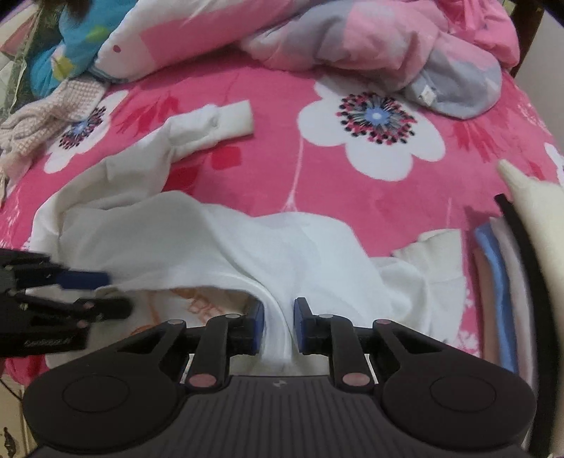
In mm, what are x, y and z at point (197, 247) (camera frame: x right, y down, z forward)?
(-60, 1, 187)

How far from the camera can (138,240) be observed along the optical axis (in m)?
0.20

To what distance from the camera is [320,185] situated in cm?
31.0

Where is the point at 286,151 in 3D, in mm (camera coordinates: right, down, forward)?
(9, -125, 332)

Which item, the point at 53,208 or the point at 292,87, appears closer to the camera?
the point at 53,208

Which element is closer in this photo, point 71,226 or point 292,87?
point 71,226

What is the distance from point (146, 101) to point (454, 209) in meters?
0.54

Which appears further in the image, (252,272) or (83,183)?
(83,183)

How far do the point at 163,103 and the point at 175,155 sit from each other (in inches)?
6.40

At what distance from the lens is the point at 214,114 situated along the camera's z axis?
33.4 cm

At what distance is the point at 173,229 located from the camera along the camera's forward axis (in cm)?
19.8

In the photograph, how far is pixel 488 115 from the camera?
36.1cm

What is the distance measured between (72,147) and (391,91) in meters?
0.60

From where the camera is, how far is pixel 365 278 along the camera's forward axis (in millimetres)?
184

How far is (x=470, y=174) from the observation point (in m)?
0.31

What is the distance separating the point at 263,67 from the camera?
1.343 feet

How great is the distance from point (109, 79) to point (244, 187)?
47.0cm

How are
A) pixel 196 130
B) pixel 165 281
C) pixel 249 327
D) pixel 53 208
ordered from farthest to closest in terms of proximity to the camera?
pixel 196 130
pixel 53 208
pixel 165 281
pixel 249 327

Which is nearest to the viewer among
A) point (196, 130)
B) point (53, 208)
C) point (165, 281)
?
point (165, 281)

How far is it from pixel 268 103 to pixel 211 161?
13.6 centimetres

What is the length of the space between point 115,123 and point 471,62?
686 millimetres

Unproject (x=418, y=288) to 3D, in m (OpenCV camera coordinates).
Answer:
(0.107, 0.032, 0.184)

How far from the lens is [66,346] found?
11.0 centimetres
